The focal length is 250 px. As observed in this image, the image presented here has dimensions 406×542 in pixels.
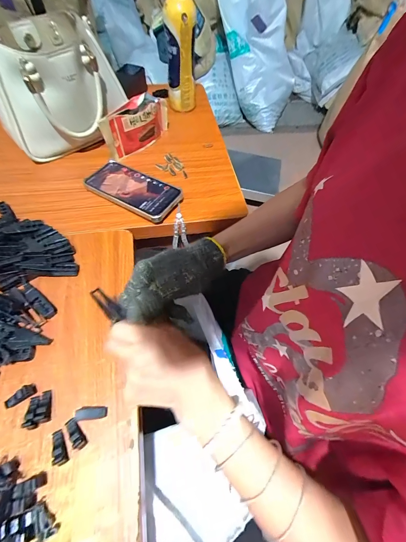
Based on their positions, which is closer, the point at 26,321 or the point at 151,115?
the point at 26,321

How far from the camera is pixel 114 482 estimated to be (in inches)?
9.46

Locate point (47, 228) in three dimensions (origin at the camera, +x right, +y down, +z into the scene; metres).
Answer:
(-0.239, -0.066, 0.377)

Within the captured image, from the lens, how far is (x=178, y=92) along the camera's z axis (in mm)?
544

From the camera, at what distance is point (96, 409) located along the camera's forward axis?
0.871ft

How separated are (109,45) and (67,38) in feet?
4.933

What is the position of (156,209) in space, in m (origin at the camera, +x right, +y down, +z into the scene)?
(-0.076, -0.101, 0.399)

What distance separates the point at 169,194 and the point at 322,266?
0.314 meters

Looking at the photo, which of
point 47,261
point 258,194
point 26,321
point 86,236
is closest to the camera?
point 26,321

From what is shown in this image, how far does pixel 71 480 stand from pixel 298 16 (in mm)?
2398

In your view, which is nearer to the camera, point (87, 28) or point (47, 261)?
point (47, 261)

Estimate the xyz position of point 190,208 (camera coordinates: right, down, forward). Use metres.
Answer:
(-0.022, -0.110, 0.432)

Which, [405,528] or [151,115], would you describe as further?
[151,115]

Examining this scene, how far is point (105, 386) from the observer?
28.2 centimetres

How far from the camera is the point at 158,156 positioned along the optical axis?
0.504 meters

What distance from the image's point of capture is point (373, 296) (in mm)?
138

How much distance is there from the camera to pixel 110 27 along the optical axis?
4.691 feet

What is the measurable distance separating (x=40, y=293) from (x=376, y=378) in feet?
1.198

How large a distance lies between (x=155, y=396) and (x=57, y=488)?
0.449 ft

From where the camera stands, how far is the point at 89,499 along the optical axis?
0.233 metres

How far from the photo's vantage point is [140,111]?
1.479ft

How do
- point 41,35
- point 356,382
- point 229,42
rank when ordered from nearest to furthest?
point 356,382 → point 41,35 → point 229,42

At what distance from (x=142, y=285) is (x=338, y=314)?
0.642 feet
